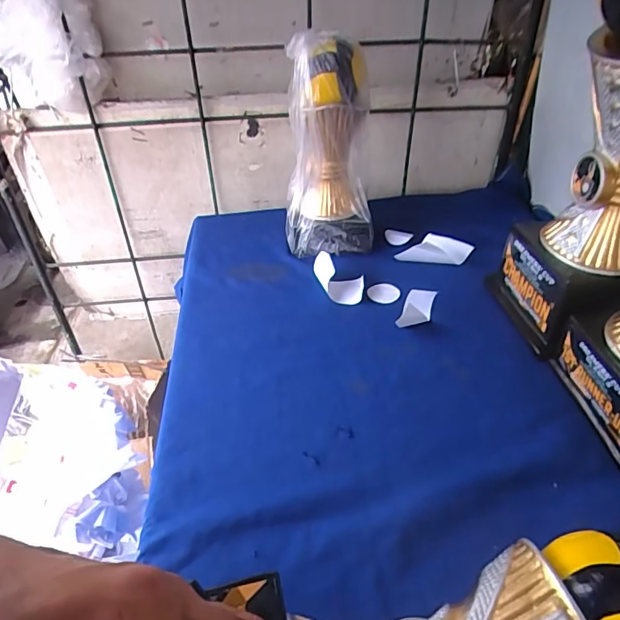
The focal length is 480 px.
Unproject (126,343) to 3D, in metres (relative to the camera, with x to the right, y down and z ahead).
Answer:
(-0.877, 0.161, 2.281)

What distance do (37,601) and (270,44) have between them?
933 mm

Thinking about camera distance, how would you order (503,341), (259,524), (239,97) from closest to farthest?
(259,524), (503,341), (239,97)

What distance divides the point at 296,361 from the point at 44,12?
770 mm

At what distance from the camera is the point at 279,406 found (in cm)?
61.0

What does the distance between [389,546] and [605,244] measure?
0.440m

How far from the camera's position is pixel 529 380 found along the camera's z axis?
2.078ft

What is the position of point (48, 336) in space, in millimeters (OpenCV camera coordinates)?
(-1375, 138, 2504)

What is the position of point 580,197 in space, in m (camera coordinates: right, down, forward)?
(0.341, -0.141, 0.601)

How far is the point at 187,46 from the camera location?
2.978ft

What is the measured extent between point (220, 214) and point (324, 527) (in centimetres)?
73.3

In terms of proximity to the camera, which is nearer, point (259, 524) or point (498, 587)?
point (498, 587)

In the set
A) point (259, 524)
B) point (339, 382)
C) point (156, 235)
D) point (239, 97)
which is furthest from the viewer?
point (156, 235)

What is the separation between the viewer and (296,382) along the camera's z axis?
63.2cm

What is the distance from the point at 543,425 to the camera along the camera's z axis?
0.569 m

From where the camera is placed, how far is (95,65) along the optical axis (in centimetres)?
91.1

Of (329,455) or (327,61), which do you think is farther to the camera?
(327,61)

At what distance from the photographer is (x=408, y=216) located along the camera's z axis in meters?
0.974

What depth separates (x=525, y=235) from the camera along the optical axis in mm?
689

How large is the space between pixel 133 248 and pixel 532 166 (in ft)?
2.973

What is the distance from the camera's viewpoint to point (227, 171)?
3.432ft

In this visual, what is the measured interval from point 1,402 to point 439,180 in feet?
3.379

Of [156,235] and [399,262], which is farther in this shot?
[156,235]
